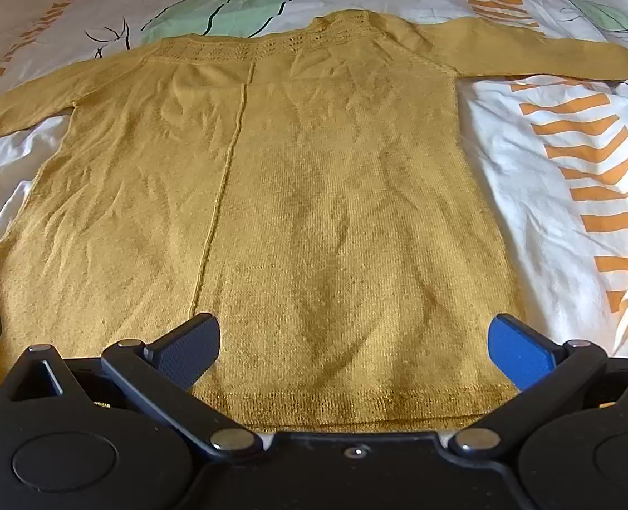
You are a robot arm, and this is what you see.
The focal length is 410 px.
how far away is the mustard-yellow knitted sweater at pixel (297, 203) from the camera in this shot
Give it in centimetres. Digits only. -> 26.6
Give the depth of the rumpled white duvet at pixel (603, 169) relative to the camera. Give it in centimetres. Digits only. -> 27.6
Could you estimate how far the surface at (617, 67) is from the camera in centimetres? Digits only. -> 35.1
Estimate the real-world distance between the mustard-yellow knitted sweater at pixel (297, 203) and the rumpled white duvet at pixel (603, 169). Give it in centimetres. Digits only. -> 25.0
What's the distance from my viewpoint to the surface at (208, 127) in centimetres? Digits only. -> 33.2
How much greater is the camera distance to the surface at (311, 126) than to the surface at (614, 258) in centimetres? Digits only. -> 9.3
